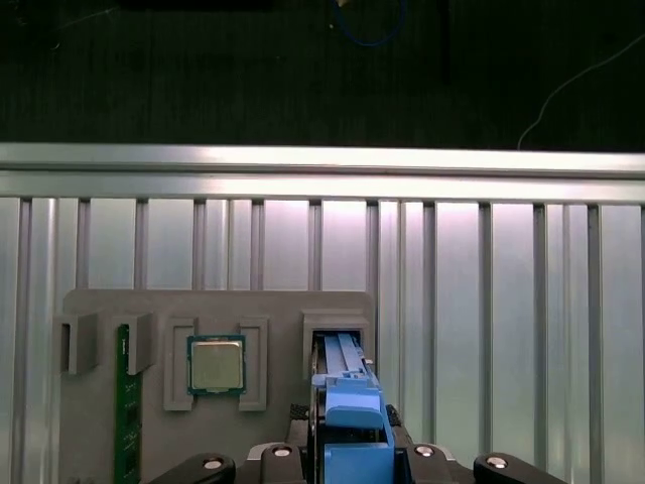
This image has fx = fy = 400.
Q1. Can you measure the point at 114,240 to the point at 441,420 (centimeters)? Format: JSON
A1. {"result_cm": 26}

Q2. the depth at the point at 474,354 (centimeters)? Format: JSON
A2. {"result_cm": 28}

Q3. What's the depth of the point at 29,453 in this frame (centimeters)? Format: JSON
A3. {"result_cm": 26}

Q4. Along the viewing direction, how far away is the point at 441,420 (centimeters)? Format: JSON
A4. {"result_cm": 27}

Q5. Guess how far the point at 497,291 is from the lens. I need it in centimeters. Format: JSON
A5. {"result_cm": 28}

